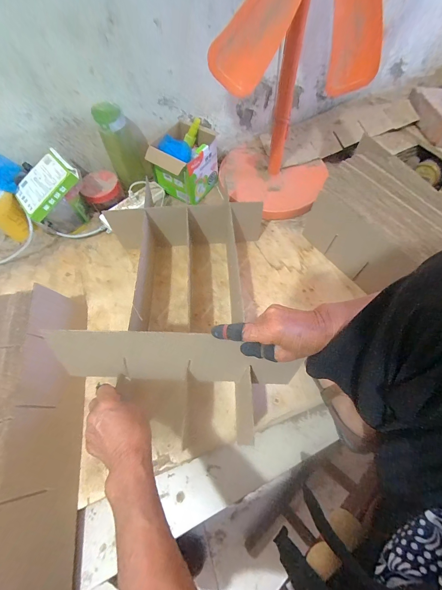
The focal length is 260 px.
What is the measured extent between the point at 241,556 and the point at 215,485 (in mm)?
287

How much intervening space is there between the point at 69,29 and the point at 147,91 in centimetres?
17.7

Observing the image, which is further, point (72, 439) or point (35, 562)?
point (72, 439)

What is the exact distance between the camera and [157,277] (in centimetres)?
63.9

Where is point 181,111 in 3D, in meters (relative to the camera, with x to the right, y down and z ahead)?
(-0.107, -0.502, 0.704)

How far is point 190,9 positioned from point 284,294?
664 mm

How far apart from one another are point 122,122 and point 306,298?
1.999 ft

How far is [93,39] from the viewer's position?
1.816 ft

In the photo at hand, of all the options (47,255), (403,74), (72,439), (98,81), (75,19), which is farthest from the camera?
(403,74)

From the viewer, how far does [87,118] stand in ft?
2.158

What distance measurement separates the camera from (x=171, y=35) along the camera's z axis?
0.589 m

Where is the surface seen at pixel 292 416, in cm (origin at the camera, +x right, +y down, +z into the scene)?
(13.7, 23.1, 49.0)

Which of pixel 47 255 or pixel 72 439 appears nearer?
pixel 72 439

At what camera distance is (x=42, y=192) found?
603mm

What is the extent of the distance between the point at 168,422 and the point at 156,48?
816 mm

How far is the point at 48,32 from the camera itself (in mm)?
526

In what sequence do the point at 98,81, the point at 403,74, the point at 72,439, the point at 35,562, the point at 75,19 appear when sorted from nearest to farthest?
the point at 35,562, the point at 72,439, the point at 75,19, the point at 98,81, the point at 403,74

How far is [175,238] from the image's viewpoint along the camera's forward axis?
64.0cm

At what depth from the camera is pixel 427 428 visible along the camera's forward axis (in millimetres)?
280

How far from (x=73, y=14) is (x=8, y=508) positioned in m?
0.864

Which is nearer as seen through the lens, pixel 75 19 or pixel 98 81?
pixel 75 19

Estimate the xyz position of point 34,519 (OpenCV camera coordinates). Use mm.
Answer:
(-266, 321, 368)

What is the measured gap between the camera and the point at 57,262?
2.261ft
